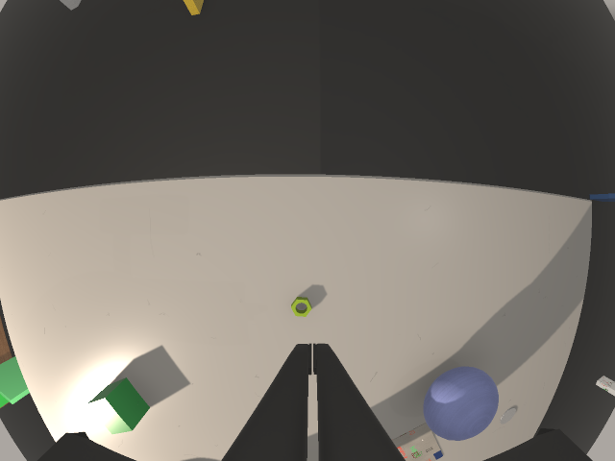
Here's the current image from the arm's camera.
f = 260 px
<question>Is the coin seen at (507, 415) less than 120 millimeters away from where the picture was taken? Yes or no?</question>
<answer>no</answer>
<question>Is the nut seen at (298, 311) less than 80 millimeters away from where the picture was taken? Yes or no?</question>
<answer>no</answer>
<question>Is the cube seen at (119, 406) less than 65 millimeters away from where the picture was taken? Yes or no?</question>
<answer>no</answer>
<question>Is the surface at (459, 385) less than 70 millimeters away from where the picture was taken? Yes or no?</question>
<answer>no</answer>
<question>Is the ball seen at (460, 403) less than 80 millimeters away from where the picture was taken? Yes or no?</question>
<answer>no</answer>
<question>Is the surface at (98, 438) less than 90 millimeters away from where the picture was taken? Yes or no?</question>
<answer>no</answer>
